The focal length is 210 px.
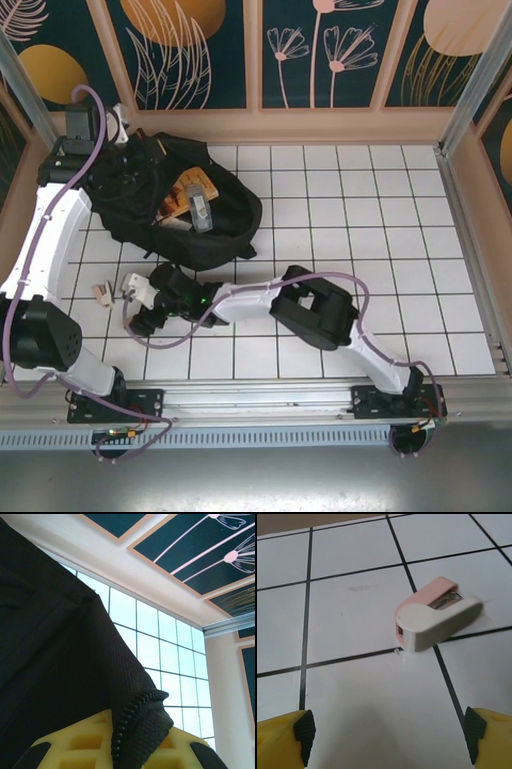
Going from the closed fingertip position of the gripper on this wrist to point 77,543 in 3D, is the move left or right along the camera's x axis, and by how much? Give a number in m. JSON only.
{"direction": "left", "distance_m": 0.104}

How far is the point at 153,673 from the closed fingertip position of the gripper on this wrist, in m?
0.518

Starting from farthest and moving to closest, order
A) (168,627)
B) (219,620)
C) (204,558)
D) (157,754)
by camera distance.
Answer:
(219,620), (168,627), (204,558), (157,754)

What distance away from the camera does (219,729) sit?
806mm

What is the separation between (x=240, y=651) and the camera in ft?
2.749

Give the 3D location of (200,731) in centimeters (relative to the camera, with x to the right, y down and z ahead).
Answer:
(23.9, 29.8, 70.1)

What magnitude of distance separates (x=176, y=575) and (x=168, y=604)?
0.157m

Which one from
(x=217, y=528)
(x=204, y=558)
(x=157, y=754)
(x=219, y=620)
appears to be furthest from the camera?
(x=219, y=620)

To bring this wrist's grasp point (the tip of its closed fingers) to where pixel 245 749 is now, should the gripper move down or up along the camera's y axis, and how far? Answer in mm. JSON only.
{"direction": "down", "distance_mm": 344}

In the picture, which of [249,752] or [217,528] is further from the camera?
[249,752]

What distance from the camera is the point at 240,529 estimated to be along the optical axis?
16.95 inches

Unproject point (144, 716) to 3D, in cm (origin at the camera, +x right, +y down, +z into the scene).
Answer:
(0.5, 2.3, 6.3)

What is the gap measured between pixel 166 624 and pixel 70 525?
42.0 centimetres

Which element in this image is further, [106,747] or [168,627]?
[168,627]

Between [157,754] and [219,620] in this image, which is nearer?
[157,754]

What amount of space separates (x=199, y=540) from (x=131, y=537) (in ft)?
0.480

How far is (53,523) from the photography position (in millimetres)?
398

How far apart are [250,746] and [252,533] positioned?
0.680 m

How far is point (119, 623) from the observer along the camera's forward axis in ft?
1.802

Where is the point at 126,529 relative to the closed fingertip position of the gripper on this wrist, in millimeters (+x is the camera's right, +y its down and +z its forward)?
(1, -260, 328)

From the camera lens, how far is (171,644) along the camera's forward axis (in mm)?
700

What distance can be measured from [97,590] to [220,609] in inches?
19.12

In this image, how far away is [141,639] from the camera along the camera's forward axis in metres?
0.596

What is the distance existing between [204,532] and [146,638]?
0.973 feet

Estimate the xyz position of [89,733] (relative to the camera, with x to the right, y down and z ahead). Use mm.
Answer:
(-13, 31, 71)

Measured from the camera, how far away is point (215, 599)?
0.702 meters

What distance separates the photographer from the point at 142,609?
63.1 centimetres
